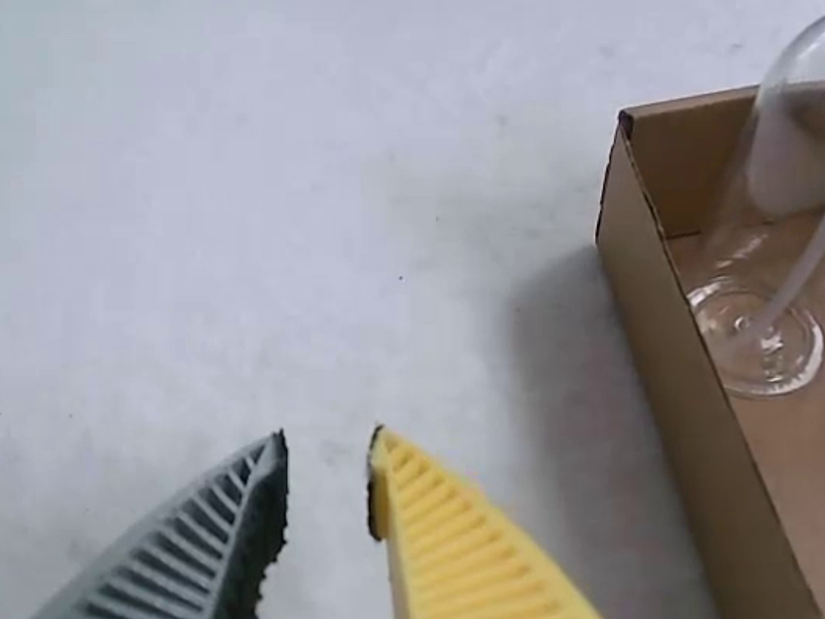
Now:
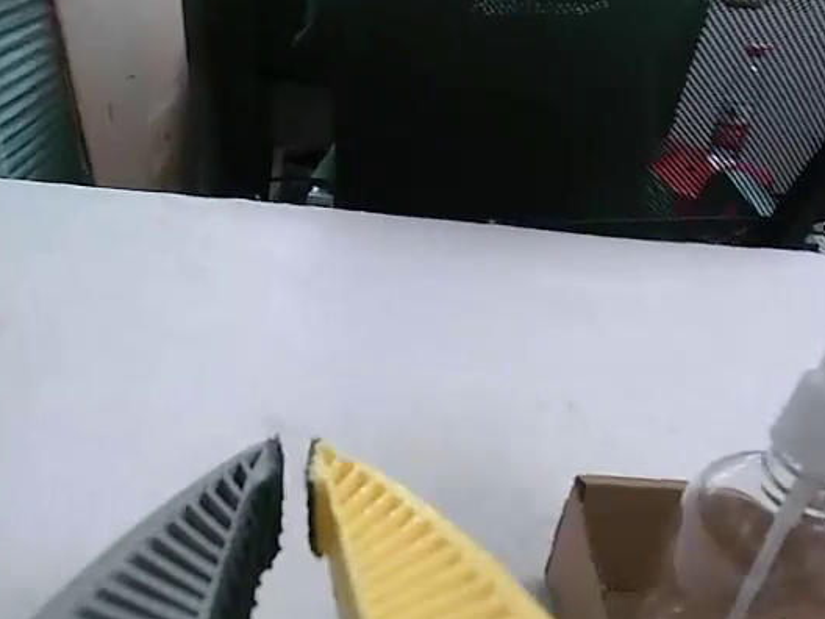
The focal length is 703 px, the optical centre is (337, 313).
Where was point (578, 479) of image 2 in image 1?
[623, 113]
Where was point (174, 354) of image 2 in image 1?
[143, 100]
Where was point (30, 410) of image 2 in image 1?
[7, 196]
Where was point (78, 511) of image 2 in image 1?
[84, 286]
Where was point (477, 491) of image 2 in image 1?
[508, 169]
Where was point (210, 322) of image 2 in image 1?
[174, 55]
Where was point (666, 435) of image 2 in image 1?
[729, 53]
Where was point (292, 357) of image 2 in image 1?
[276, 71]
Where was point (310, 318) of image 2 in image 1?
[287, 21]
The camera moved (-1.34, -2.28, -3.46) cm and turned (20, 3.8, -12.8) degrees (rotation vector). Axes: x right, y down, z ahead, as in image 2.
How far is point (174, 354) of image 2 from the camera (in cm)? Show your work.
In image 1: (143, 100)
Lens distortion: small
With the camera's turn undone = (143, 100) rotated by (-20, -3.8, 12.8) degrees = (127, 307)
Shift in x = 127 - 174 = -47 px
Pixels from centre = 127 - 337 = -210 px
Depth = (focal length * move right - pixels from centre * move ahead) / shift = (703 * (-1.34) - (-210) * (-3.46)) / (-47) = (-942.02 - 726.6) / (-47) = -1668.62 / (-47) = 35.5 cm
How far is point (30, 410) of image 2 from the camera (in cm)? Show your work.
In image 1: (7, 196)
Lens distortion: small
With the camera's turn undone = (7, 196) rotated by (-20, -3.8, 12.8) degrees = (-39, 365)
Shift in x = -39 - 30 = -69 px
Pixels from centre = -39 - 337 = -376 px
Depth = (focal length * move right - pixels from centre * move ahead) / shift = (703 * (-1.34) - (-376) * (-3.46)) / (-69) = (-942.02 - 1300.96) / (-69) = -2242.98 / (-69) = 32.5 cm
